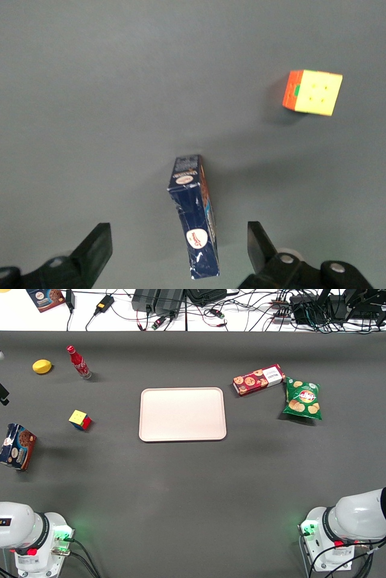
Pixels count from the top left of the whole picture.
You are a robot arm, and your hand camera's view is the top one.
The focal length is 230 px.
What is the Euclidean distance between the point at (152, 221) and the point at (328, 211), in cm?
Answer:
It's about 29.0 centimetres.
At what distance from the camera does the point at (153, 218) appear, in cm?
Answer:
Depth: 38.3 centimetres.
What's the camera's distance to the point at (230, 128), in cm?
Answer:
About 34.0 centimetres.
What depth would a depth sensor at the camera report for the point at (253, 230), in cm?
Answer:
It's 13.4 centimetres away.
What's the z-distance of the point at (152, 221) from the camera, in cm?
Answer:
38.5 centimetres or so.
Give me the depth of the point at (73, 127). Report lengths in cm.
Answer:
Depth: 34.0 centimetres.
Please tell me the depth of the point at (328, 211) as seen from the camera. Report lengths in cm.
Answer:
About 38.5 centimetres from the camera.
